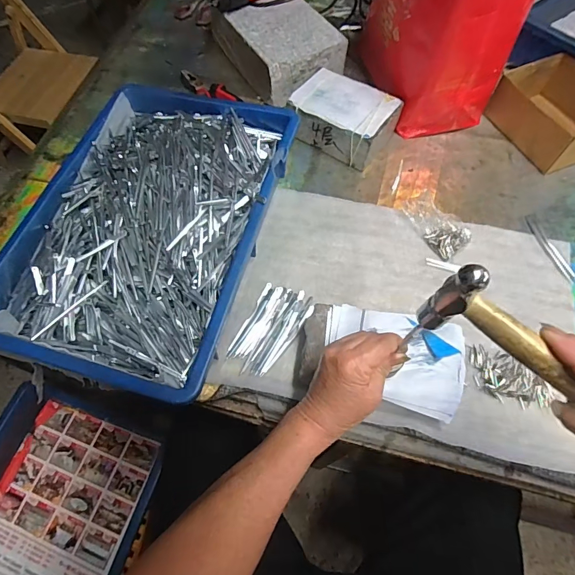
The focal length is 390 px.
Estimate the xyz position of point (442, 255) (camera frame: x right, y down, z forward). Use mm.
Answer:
(199, -42, 529)

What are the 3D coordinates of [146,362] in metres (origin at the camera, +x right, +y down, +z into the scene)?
(-0.155, 0.082, 0.415)

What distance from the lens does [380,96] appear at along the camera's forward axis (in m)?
0.586

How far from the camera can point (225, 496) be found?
0.311m

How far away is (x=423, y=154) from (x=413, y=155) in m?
0.015

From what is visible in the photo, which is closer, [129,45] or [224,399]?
[224,399]

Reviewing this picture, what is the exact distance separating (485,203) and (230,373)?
42.6 centimetres

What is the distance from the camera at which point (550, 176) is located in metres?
0.614

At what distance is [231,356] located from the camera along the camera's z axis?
45.6cm

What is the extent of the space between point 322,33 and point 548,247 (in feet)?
1.492

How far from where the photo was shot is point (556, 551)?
82.4 centimetres

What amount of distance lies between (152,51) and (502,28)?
22.38 inches

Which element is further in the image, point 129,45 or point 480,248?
point 129,45

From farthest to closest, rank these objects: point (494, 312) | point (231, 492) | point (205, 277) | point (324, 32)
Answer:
point (324, 32) > point (205, 277) > point (231, 492) > point (494, 312)

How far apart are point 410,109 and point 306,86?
157 millimetres

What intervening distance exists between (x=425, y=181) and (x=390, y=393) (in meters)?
0.328

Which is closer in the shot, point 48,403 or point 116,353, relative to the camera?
point 116,353

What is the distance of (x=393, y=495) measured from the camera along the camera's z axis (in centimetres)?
55.1

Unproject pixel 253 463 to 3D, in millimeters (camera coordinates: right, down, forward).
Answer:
(-30, 150, 333)

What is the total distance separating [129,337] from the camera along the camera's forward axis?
17.17 inches

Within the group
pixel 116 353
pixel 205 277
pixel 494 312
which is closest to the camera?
pixel 494 312

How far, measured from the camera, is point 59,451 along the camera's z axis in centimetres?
63.3

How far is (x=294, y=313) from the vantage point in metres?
0.482
